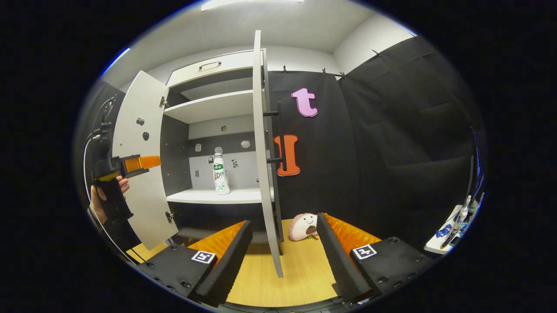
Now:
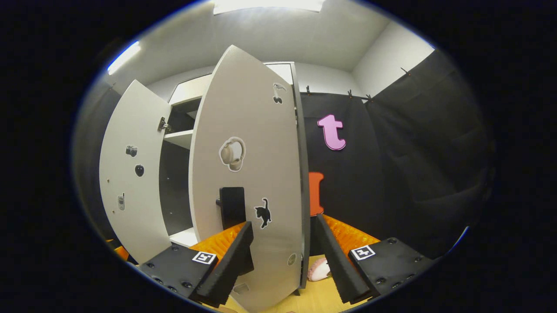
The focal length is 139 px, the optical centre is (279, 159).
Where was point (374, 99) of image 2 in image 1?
[347, 76]
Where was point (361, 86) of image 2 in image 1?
[339, 65]
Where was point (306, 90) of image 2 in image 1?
[283, 69]
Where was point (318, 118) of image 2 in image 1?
[293, 91]
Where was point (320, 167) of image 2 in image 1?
[294, 130]
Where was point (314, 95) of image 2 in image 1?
[290, 73]
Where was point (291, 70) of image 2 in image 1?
[262, 54]
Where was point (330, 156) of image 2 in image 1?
[303, 121]
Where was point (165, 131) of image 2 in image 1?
[165, 106]
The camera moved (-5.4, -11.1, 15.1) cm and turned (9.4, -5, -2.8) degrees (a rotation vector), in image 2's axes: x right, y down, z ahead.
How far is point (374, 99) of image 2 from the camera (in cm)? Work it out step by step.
Match in image 1: (347, 76)
Lens distortion: too large to triangulate
Estimated depth ~ 89.6 cm
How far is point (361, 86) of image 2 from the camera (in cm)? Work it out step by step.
Match in image 1: (339, 65)
Lens distortion: too large to triangulate
Estimated depth ~ 153.7 cm
